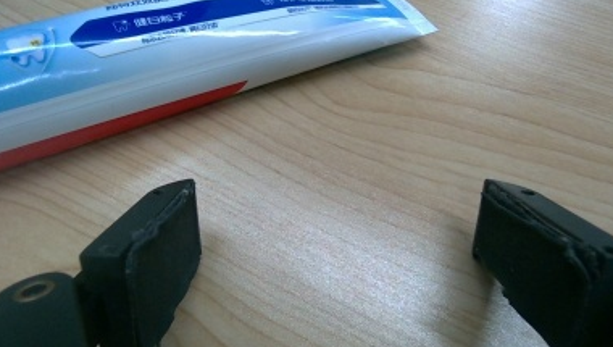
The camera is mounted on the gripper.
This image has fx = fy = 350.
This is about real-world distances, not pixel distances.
<question>Between the spot at pixel (136, 37) and the spot at pixel (534, 217), how far is it?</question>
<answer>11.4 cm</answer>
<question>Between the tube near (175, 50) and the spot at pixel (560, 249), how far is it?</question>
<answer>10.9 cm</answer>
<question>Between the spot at pixel (241, 244) and the spot at pixel (155, 75), how far is it?</question>
<answer>5.8 cm</answer>
<question>Between the spot at pixel (423, 328) and the spot at pixel (70, 200), how far is it?</question>
<answer>11.4 cm</answer>
<question>Estimate depth: the spot at pixel (560, 249).</question>
<answer>6.1 cm</answer>
<question>Tell me how far into the scene the tube near (175, 50) sits, measured from the camera.</question>
<answer>10.8 cm</answer>
<question>depth from camera for the spot at pixel (136, 37)</question>
<answer>10.5 cm</answer>
<question>Please identify which of the spot at pixel (534, 217) and the spot at pixel (241, 244) is nearest the camera.</question>
<answer>the spot at pixel (534, 217)</answer>
